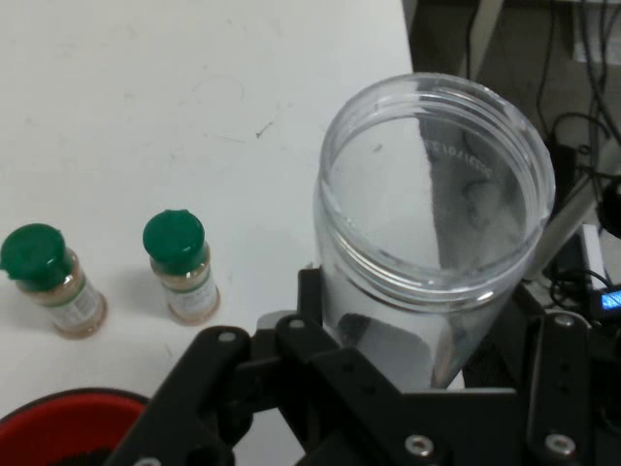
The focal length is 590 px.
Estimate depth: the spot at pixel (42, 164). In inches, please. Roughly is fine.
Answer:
about 20 in
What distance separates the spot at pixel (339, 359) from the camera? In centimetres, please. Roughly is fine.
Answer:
about 12 cm
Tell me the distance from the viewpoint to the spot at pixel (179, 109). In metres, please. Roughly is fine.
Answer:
about 0.53 m
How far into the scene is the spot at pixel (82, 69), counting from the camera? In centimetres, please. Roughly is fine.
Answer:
about 55 cm
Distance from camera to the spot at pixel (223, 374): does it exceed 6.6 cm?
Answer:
yes
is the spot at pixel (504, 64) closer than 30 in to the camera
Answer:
no
